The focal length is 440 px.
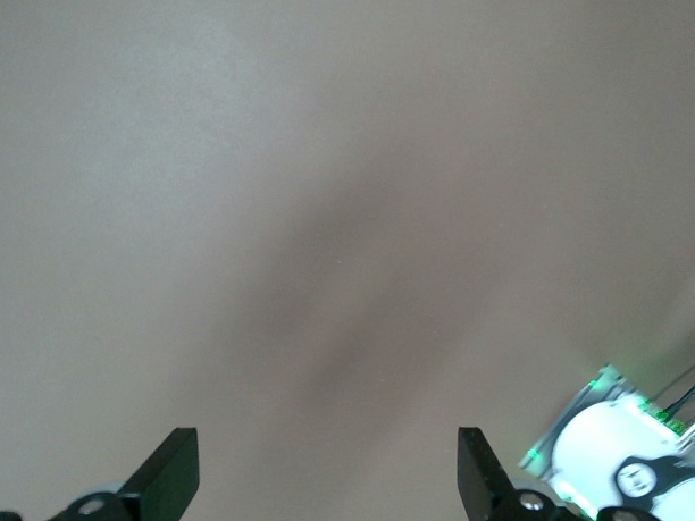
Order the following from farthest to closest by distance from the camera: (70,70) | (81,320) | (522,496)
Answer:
(81,320), (70,70), (522,496)

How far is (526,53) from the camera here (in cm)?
47.7

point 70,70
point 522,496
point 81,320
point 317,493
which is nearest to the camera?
point 522,496

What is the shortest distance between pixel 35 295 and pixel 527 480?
0.649m

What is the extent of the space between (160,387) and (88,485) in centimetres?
13.4

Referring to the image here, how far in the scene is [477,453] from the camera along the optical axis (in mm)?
126

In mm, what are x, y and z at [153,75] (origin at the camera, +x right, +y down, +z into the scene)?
(-174, -167, 400)

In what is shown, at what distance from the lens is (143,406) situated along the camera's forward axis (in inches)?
18.24

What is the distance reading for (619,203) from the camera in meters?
0.546

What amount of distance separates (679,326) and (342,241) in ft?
1.704

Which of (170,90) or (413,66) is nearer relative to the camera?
(170,90)

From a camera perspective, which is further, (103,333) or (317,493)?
(317,493)

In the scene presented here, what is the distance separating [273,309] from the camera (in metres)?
0.473

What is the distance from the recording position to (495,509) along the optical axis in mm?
103

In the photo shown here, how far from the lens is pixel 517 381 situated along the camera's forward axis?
1.868ft

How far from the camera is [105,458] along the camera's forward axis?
0.466 metres

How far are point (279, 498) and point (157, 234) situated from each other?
344 millimetres

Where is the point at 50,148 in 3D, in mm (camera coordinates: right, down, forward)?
(-263, -100, 394)

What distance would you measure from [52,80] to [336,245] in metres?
0.294

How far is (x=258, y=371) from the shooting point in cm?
48.5

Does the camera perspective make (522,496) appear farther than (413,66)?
No

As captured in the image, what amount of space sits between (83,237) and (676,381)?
0.802 m

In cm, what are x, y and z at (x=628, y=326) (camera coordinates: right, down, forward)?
(39.0, 9.1, 59.6)
